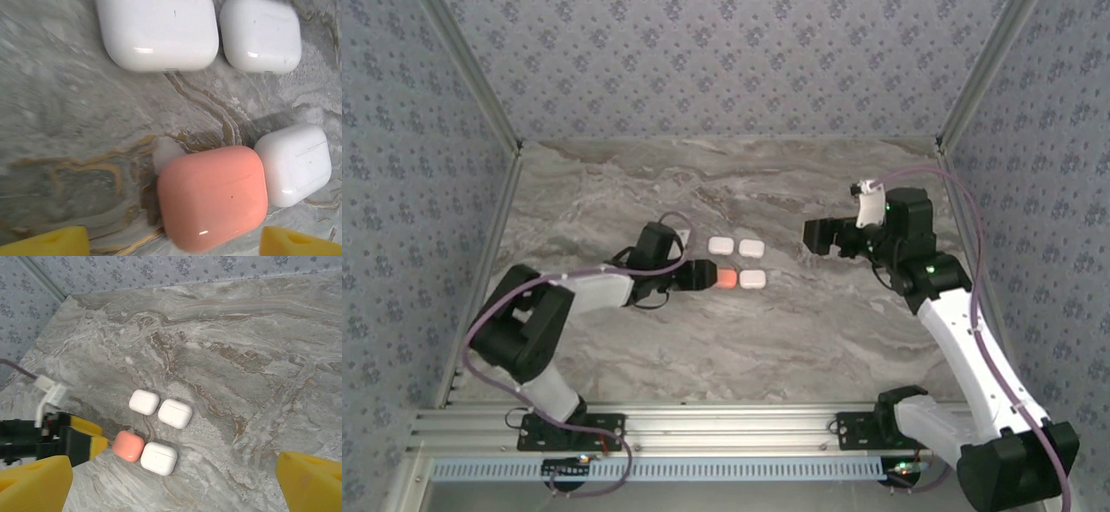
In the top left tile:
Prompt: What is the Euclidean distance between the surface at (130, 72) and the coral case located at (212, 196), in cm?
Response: 6.9

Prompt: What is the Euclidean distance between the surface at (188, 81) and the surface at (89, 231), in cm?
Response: 8.9

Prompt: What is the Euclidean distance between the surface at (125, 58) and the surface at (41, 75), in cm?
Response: 3.5

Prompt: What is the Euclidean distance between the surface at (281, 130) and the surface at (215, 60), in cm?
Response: 5.7

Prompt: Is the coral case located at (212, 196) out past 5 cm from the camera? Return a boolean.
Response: True

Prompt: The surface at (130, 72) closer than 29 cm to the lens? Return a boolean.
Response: True

